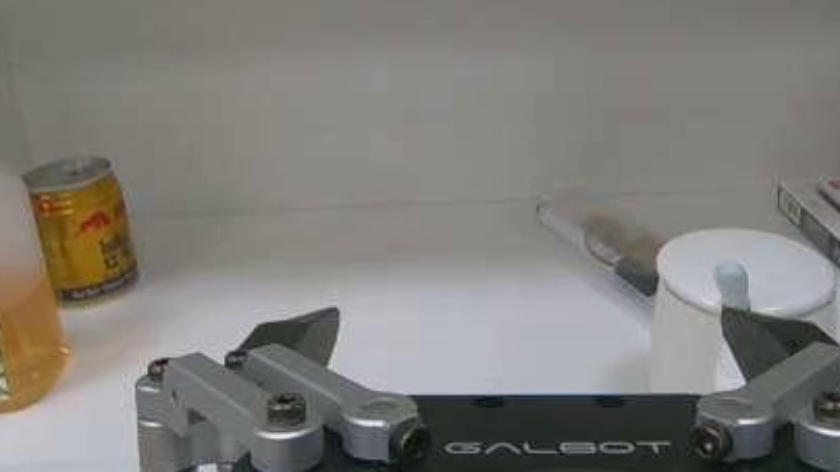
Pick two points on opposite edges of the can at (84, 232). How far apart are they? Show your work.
Physical size: about 10.0 cm
Opposite edges: (67, 159), (100, 297)
Size in the image = sqrt((100 - 67)^2 + (297 - 159)^2) = 142 px
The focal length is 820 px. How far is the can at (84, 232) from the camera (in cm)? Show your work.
Depth = focal length * physical size / size in the image = 820 * 10.0 / 142 = 57.7 cm
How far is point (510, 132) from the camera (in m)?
0.696
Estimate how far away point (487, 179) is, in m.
0.710
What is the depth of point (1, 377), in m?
0.455
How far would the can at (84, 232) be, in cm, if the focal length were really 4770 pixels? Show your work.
Depth = focal length * physical size / size in the image = 4770 * 10.0 / 142 = 335.9 cm
